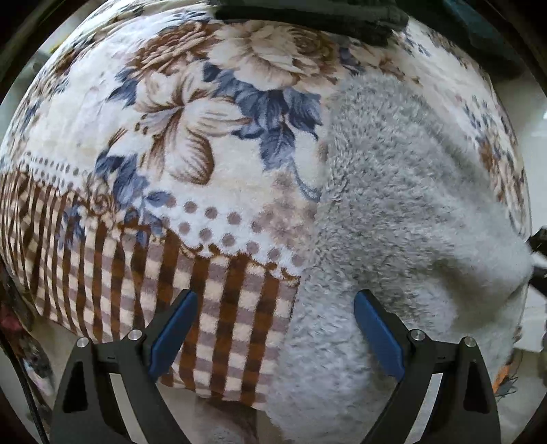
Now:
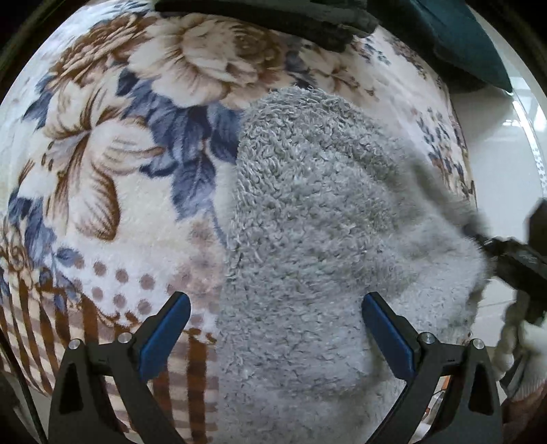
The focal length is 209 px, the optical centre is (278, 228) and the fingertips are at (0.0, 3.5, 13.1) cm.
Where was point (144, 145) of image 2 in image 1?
[234, 116]
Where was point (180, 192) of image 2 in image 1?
[266, 150]
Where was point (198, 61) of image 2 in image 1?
[269, 57]
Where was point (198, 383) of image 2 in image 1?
[264, 322]
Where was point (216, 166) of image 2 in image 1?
[295, 133]
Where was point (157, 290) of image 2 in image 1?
[243, 225]
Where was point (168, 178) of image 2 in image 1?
[255, 140]
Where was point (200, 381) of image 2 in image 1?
[267, 320]
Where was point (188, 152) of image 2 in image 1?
[271, 122]
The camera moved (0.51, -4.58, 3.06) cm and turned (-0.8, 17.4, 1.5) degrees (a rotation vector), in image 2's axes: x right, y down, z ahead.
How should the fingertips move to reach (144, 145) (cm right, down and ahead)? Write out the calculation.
In image 1: (234, 116)
Lens distortion: noticeable, but triangulation still works here
Without the rotation = (234, 116) rotated by (0.8, -17.4, -1.5) degrees = (156, 100)
Disparity in y = 100 - 145 = -45 px
Pixels from centre = 100 - 228 = -128 px
Depth = (focal length · move down - pixels from centre · move ahead) / disparity = (209 · (-4.58) - (-128) · 3.06) / (-45) = (-957.22 - (-391.68)) / (-45) = -565.54 / (-45) = 12.6 cm
Right of the camera ≈ -10.3 cm
Down from the camera ≈ -6.4 cm
From the fingertips = (right, down, depth) - fingertips = (-10.3, -6.4, 12.6) - (0.0, 3.5, 13.1) = (-10.3, -9.9, -0.5) cm
Between the fingers? no
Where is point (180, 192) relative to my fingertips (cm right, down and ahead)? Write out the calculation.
In image 1: (266, 150)
Lens distortion: small
Without the rotation = (266, 150) rotated by (0.8, -17.4, -1.5) degrees = (197, 142)
Disparity in y = 142 - 192 = -50 px
Pixels from centre = 142 - 228 = -86 px
Depth = (focal length · move down - pixels from centre · move ahead) / disparity = (209 · (-4.58) - (-86) · 3.06) / (-50) = (-957.22 - (-263.16)) / (-50) = -694.06 / (-50) = 13.9 cm
Right of the camera ≈ -7.2 cm
Down from the camera ≈ -2.7 cm
From the fingertips = (right, down, depth) - fingertips = (-7.2, -2.7, 13.9) - (0.0, 3.5, 13.1) = (-7.2, -6.2, 0.8) cm
Between the fingers? no
